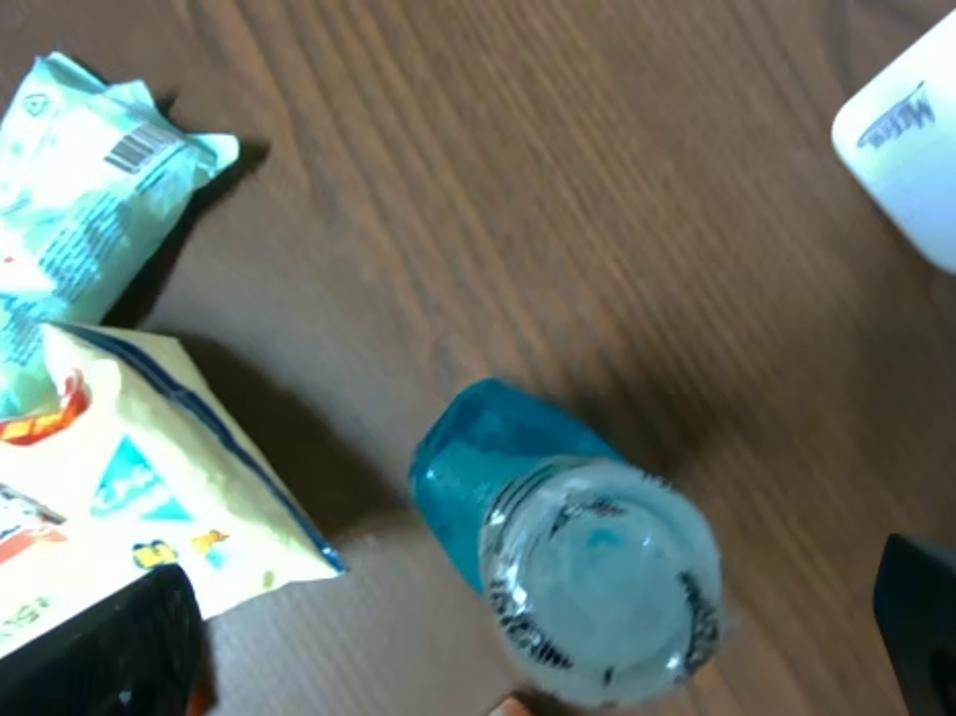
Would the gripper have to move left or right to meet the barcode at column 148, row 140?
A) left B) right
Answer:
A
how much do we translate the arm in the plane at right angles to the fingers to target the pale teal plastic packet at column 25, row 257
A) left: 0.169 meters and up: 0.012 meters B) right: 0.169 meters and up: 0.012 meters
Answer:
A
Quick one: in the hand's frame, is the barcode at column 148, row 140 up or down from the tool line, and how far?
A) up: 0.046 meters B) down: 0.046 meters
Answer:
A
Depth of the pale teal plastic packet at column 25, row 257 from the viewer?
A) 0.224 meters B) 0.343 meters
Answer:
A
Quick check: fingertips to the barcode at column 148, row 140, along the approach axis, how far?
A) 0.282 meters B) 0.184 meters
Answer:
B
